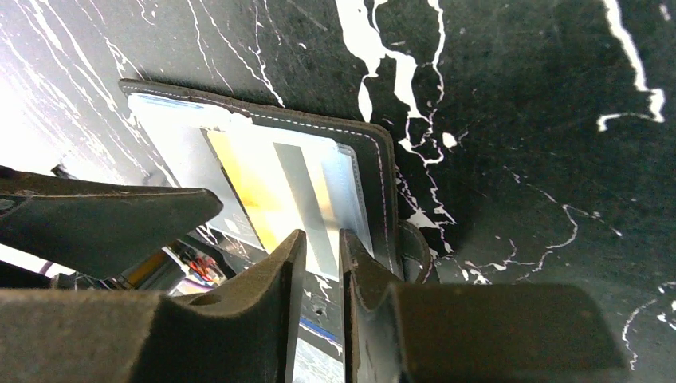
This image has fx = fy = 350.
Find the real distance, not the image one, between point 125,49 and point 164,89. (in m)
roughly 0.032 m
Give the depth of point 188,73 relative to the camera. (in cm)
roughly 14.8 cm
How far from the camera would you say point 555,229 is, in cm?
roughly 9.5 cm
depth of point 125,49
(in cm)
roughly 16.6 cm
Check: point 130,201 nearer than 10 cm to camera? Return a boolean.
false
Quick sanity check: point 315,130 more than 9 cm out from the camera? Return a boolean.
true
